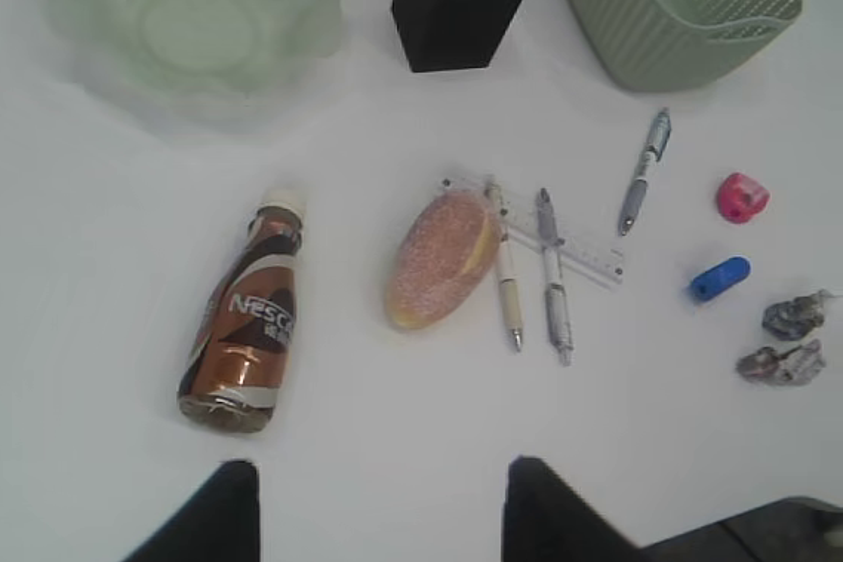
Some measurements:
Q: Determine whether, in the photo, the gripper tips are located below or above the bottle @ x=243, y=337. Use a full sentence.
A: In the photo, the gripper tips are below the bottle @ x=243, y=337.
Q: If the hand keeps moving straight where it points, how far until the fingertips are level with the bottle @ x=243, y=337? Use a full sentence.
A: To be level with the bottle @ x=243, y=337, the gripper must still advance 29.3 cm.
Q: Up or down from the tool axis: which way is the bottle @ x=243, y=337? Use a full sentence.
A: In the gripper frame, the vertical direction toward the bottle @ x=243, y=337 is down.
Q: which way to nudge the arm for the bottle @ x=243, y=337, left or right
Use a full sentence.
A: Relative to the gripper, the bottle @ x=243, y=337 is on the left.
